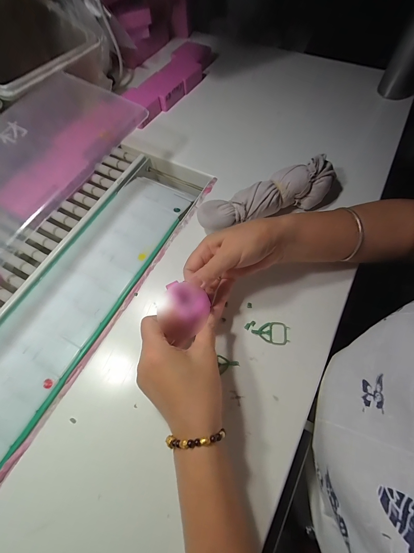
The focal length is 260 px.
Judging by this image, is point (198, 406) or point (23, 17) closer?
point (198, 406)

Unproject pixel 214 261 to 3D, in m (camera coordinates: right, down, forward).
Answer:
(0.008, -0.016, 0.275)

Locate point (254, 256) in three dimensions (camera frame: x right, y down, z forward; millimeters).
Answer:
(52, -21, 276)

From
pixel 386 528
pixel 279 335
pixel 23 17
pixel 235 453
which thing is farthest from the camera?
pixel 23 17

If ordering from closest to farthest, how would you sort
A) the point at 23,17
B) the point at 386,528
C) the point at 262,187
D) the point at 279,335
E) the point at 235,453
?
the point at 386,528, the point at 235,453, the point at 279,335, the point at 262,187, the point at 23,17

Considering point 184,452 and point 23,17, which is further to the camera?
point 23,17

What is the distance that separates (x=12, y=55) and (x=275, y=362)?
69.2 cm

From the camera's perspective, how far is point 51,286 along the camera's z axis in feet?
1.154

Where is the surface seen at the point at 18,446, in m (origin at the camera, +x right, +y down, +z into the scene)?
(-0.203, 0.183, 0.277)

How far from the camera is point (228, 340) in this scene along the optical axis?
32.0cm

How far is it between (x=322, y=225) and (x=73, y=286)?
32.7 centimetres

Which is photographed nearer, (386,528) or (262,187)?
(386,528)

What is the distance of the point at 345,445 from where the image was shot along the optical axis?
0.229 m

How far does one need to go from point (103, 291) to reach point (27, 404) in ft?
0.491

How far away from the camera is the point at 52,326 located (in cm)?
32.8

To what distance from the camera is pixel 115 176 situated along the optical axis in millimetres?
449

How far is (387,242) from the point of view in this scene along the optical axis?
1.021 ft

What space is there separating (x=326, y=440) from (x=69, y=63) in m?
0.603

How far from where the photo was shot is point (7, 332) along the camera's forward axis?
1.068 feet

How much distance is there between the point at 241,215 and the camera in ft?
1.196

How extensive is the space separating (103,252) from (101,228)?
42mm

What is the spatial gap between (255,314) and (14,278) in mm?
348

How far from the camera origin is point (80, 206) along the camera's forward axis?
42.3 centimetres
